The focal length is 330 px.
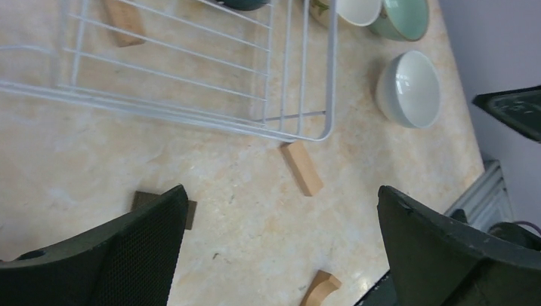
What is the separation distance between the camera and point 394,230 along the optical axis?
12.4 centimetres

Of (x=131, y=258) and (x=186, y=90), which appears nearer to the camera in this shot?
(x=131, y=258)

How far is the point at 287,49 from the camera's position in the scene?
408 mm

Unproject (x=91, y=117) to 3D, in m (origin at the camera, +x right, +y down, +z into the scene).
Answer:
(-0.166, -0.033, 0.307)

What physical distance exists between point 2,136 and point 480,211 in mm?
804

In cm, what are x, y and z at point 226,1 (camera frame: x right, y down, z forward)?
(-4.8, -16.7, 35.8)

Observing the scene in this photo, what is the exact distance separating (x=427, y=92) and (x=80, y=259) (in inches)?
22.08

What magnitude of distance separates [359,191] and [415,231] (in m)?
0.401

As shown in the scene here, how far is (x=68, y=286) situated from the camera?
0.068m

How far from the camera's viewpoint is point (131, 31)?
1.043 feet

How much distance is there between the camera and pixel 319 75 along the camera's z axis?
18.33 inches

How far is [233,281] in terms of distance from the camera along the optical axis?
1.219 ft

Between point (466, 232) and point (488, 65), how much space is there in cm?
75.7

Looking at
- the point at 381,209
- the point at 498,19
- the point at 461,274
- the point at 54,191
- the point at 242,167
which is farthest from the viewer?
the point at 498,19

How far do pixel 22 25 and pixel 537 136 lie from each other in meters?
0.486

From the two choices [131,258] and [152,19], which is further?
[152,19]

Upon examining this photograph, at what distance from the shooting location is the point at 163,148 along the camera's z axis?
341 millimetres

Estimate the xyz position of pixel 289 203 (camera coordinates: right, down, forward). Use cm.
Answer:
(2.5, 6.5, 42.1)

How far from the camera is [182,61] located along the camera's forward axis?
14.08 inches

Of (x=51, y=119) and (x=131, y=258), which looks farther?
(x=51, y=119)

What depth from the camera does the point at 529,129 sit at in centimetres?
31.4

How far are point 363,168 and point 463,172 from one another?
0.308m

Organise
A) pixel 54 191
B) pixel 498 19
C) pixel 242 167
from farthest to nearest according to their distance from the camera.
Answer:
pixel 498 19, pixel 242 167, pixel 54 191
